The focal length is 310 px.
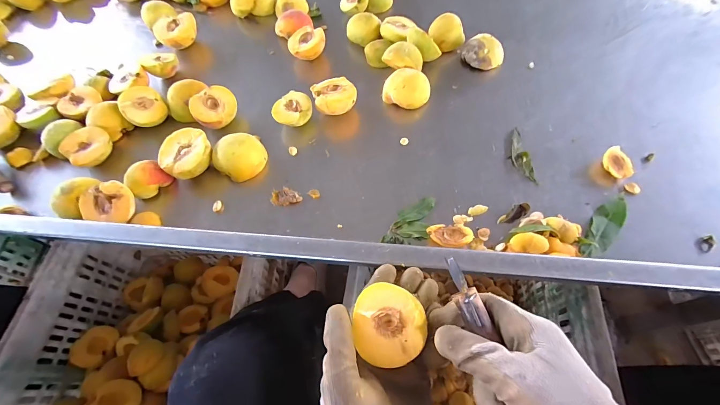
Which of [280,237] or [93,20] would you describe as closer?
[280,237]

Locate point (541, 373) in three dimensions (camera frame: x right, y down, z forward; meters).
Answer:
(0.114, 0.107, 0.197)

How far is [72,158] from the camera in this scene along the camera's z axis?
433mm

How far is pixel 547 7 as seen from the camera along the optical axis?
1.883ft

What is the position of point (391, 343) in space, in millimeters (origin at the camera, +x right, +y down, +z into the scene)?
(25, 113, 251)

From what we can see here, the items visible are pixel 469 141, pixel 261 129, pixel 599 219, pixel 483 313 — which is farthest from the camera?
pixel 261 129

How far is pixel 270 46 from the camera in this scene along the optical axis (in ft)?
1.929

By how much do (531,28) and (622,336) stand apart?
65.1cm

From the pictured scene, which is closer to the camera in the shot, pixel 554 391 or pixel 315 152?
pixel 554 391

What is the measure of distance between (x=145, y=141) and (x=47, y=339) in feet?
1.202

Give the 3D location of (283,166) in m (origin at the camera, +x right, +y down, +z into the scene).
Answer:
(-0.108, -0.051, 0.439)

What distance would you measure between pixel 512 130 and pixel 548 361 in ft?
1.037

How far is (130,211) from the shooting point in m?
0.392

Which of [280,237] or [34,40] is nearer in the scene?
[280,237]

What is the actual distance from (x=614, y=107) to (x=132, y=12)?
981 mm

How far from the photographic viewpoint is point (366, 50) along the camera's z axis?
1.744 ft

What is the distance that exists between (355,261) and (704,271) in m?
0.309

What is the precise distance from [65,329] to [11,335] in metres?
0.080

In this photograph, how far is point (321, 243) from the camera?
318mm

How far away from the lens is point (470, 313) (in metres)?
0.238

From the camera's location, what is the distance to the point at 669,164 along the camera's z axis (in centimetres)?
38.4

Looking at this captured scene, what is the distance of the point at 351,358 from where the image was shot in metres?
0.241

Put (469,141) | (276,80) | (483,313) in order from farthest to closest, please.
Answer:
(276,80) → (469,141) → (483,313)
